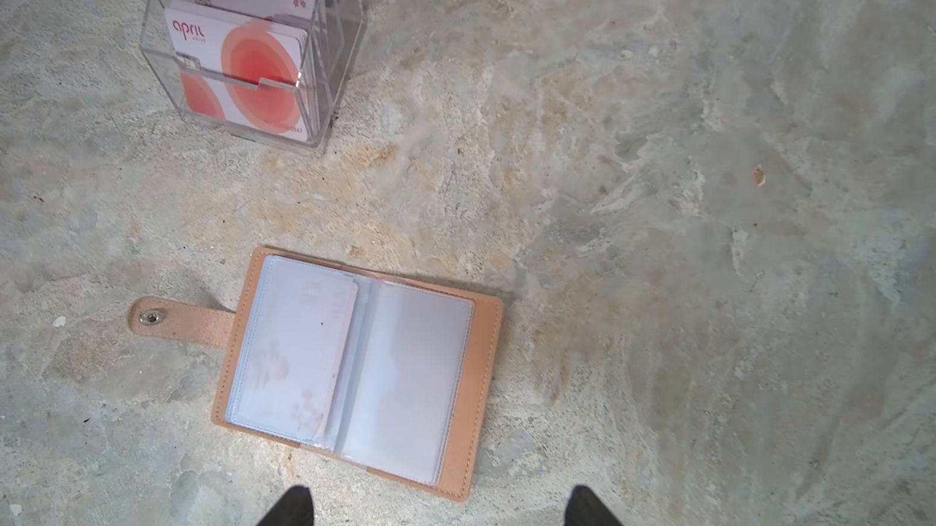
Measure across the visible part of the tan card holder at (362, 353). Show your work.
True span ≈ 22.8 cm
Opposite edges: (129, 324), (485, 400)
Span in pixels = sqrt((485 - 129)^2 + (400 - 324)^2) = 364 px
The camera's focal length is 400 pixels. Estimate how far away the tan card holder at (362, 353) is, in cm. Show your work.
Depth = focal length * true span / span in pixels = 400 * 22.8 / 364 = 25.1 cm
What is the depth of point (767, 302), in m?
0.228
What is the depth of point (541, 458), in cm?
22.8
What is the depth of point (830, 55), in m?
0.245
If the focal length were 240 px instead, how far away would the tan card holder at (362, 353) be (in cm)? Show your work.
Depth = focal length * true span / span in pixels = 240 * 22.8 / 364 = 15.0 cm
